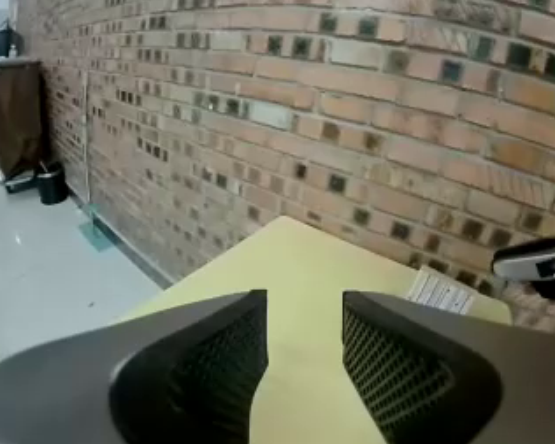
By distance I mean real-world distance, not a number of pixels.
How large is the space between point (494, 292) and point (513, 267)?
33.9 cm

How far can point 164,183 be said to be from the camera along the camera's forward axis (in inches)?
40.03

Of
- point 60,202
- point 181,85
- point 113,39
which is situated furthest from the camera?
point 60,202

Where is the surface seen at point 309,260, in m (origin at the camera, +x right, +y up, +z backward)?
(0.070, -0.086, -0.583)

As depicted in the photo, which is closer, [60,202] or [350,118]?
[350,118]

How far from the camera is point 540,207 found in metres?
0.389

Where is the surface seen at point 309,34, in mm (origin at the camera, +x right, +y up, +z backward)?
(68, 418, -492)

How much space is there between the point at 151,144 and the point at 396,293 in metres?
0.980

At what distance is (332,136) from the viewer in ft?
1.875

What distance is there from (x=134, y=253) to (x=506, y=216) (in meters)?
1.619

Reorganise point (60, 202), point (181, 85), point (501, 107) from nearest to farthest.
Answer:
point (501, 107)
point (181, 85)
point (60, 202)

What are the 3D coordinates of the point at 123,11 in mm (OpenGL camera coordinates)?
(-662, 828, -794)

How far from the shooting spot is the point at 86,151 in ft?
4.536

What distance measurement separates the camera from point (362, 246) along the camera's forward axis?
0.648 meters

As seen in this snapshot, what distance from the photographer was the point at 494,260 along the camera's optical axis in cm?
29.6

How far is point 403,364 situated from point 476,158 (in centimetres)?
52.8

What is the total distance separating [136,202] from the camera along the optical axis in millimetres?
1216

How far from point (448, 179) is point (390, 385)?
526 mm

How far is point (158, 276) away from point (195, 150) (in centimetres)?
80.5

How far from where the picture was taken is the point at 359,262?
0.595 meters

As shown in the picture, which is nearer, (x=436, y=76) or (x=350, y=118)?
(x=436, y=76)

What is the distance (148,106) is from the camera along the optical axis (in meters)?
0.901

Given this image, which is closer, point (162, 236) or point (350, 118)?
point (350, 118)
